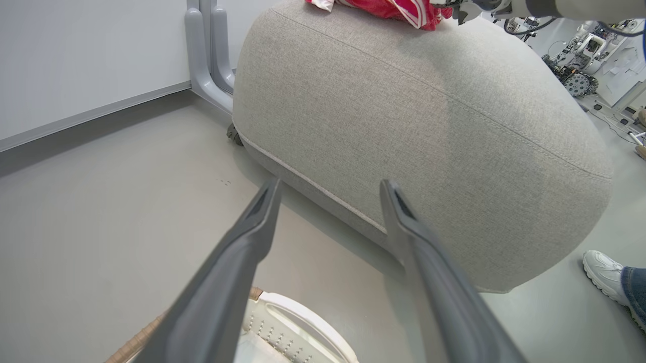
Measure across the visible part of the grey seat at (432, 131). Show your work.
Real span: about 53.9 cm
Endpoints: (257, 17), (588, 233)
Span in pixels = sqrt((588 - 257)^2 + (233 - 17)^2) = 395 px
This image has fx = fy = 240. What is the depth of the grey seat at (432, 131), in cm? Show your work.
Depth = focal length * real span / span in pixels = 240 * 53.9 / 395 = 32.7 cm
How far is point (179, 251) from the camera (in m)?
0.411
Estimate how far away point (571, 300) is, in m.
0.550
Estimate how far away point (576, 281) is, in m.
0.598
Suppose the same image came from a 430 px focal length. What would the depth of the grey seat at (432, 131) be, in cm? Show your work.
Depth = focal length * real span / span in pixels = 430 * 53.9 / 395 = 58.7 cm
